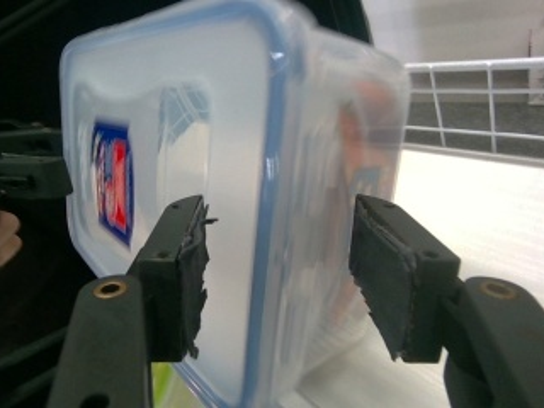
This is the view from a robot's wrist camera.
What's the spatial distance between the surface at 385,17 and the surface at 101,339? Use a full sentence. The surface at 385,17 and the surface at 101,339 are 192.6 centimeters apart.
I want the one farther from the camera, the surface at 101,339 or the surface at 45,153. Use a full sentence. Of the surface at 101,339 and the surface at 45,153, the camera is farther from the surface at 45,153.
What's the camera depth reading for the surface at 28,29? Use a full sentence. The surface at 28,29 is at a depth of 95.3 centimeters.
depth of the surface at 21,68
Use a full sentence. The camera is separated from the surface at 21,68 by 97.4 centimeters.
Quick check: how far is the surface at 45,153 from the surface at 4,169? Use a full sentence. The surface at 45,153 and the surface at 4,169 sit about 4.4 centimeters from each other.
